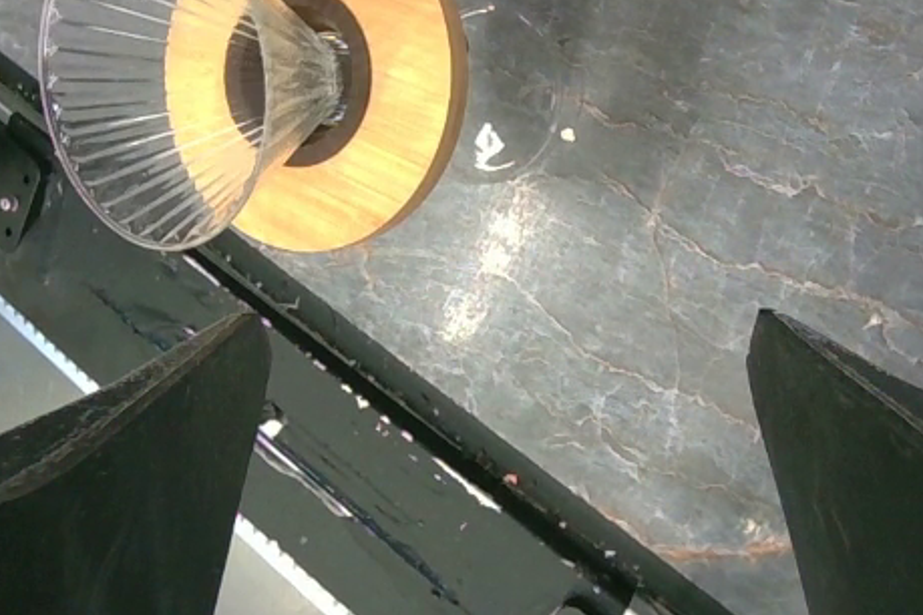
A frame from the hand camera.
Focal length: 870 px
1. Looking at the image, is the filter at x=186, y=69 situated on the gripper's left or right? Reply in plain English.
Relative to the end effector, the filter at x=186, y=69 falls on the left.
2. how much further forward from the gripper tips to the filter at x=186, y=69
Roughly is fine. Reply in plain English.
Along where the gripper points, the separation between its tips and the filter at x=186, y=69 is 6 inches.
